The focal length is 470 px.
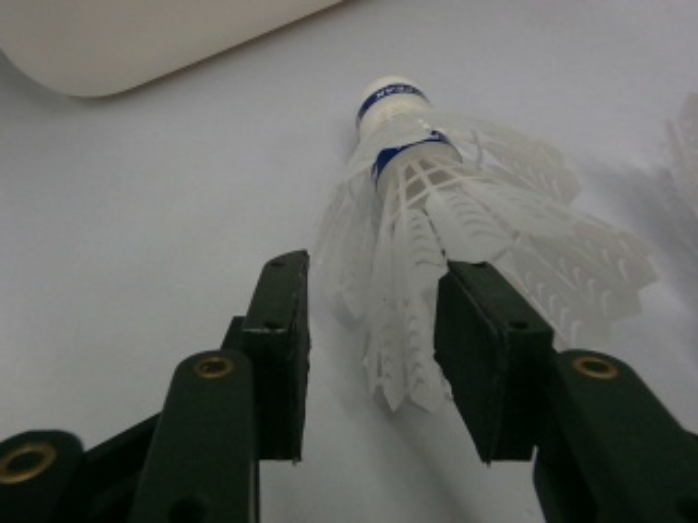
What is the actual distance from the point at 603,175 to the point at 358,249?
0.096 meters

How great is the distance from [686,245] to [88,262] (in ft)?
0.617

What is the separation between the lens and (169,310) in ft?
0.450

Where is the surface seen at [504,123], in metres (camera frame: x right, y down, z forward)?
(0.058, -0.052, 0.179)

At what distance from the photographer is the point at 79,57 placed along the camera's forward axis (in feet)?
0.524

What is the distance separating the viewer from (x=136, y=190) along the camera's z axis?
0.160 m

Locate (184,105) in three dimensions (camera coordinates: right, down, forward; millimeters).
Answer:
(-64, -61, 182)

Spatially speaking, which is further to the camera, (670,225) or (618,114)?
(618,114)

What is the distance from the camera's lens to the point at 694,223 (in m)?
0.156

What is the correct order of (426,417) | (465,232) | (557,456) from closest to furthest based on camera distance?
(557,456) < (465,232) < (426,417)

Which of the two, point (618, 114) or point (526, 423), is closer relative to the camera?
point (526, 423)

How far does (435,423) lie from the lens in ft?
0.402

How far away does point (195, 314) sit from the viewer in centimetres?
13.7

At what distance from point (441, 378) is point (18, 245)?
0.450ft

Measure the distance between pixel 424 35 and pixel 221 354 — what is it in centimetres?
18.2

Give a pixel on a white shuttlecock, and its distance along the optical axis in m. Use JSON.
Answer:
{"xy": [439, 205], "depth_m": 0.105}

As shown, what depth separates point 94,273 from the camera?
0.143 meters

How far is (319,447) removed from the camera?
0.390 feet
